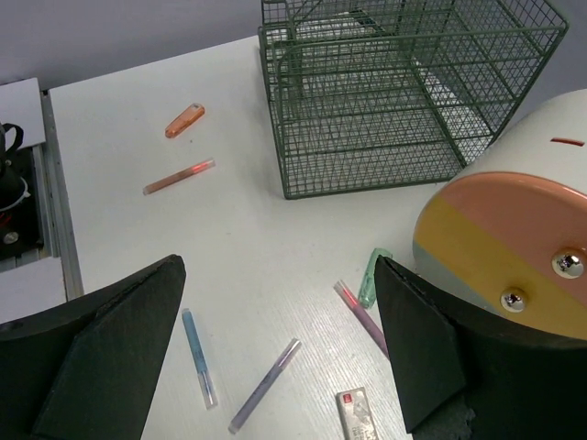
Relative to the jaws, the side-to-side position of the chrome knob near (567,265) is 21 cm right.
Moving straight along its axis, the tool tip reaches the level of the chrome knob near (567,265) after 6 cm.
